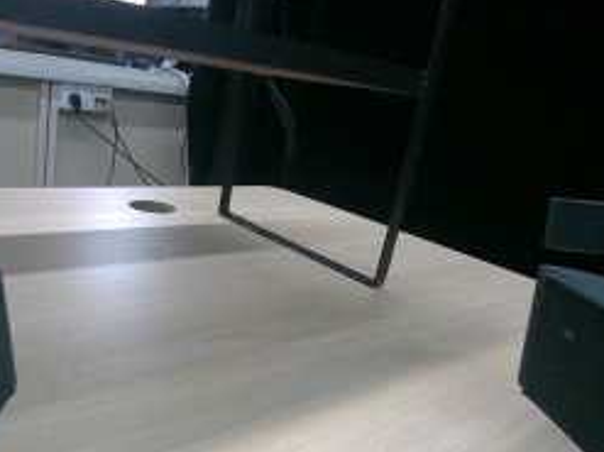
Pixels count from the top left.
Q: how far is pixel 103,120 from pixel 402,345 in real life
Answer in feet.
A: 5.3
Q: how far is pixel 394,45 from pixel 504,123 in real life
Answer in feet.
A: 1.1
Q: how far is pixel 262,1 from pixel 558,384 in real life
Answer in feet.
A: 5.0
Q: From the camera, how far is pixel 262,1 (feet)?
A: 4.8
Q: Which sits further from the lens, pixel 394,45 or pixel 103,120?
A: pixel 103,120
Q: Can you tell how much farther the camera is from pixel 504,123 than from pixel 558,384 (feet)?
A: 3.7
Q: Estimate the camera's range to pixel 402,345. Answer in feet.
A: 1.1
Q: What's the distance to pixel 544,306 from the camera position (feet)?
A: 0.3
